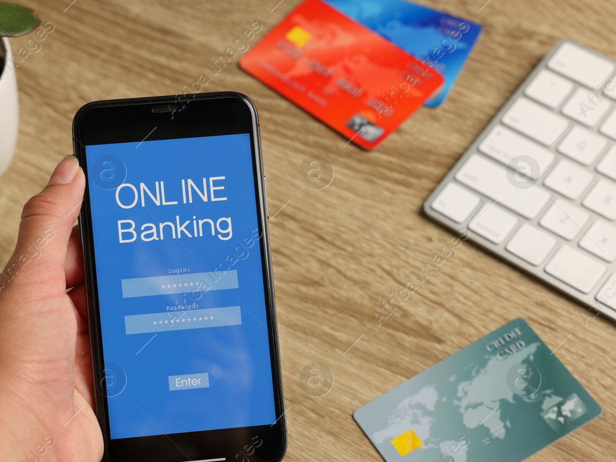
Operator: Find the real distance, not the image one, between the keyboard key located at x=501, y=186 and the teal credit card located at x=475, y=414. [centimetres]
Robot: I'd say 10.2 centimetres.
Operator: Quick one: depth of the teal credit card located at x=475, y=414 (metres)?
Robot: It's 0.319 metres away.
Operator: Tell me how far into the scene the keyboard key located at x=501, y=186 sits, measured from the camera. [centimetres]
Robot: About 34.2 centimetres.
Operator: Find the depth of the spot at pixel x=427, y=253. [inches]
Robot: The spot at pixel x=427, y=253 sits about 13.5 inches away.
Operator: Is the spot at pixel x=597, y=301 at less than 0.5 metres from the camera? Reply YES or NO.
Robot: YES
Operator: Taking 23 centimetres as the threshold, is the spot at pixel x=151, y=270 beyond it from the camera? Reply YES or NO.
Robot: YES
